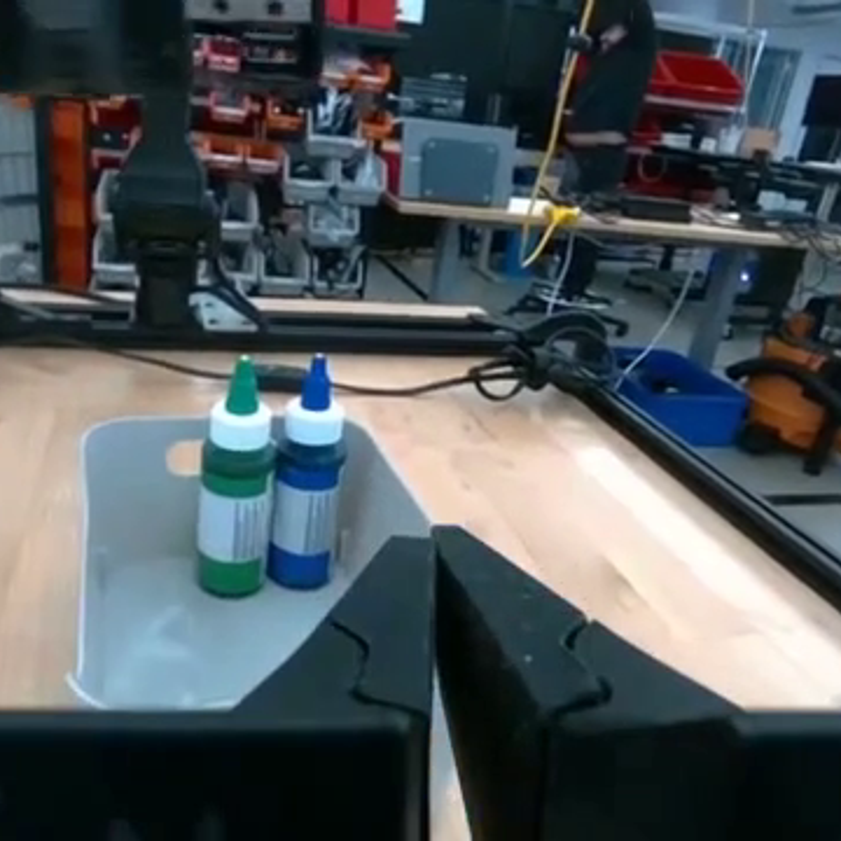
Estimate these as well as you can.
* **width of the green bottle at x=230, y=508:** 0.034 m
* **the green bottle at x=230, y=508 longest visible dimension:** 0.118 m
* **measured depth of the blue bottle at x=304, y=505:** 0.359 m
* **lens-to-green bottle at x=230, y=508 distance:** 0.345 m
